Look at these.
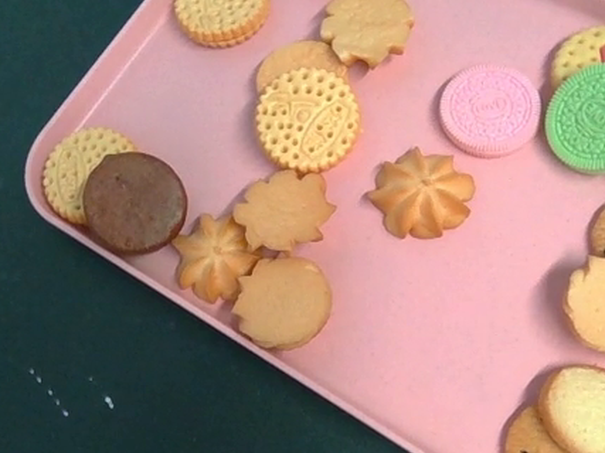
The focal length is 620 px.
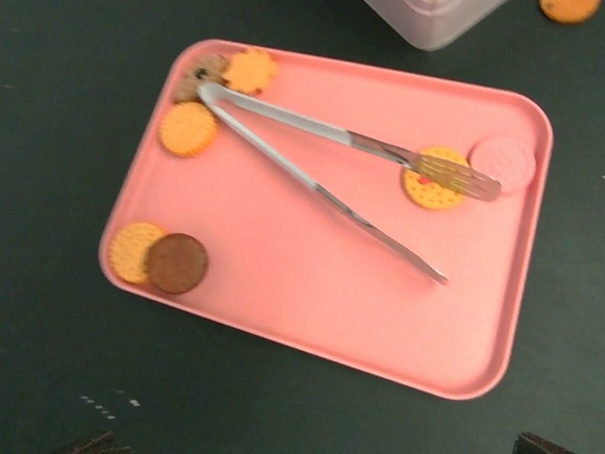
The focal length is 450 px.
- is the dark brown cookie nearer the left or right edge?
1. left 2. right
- 1.
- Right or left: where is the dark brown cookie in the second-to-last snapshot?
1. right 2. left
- 2.
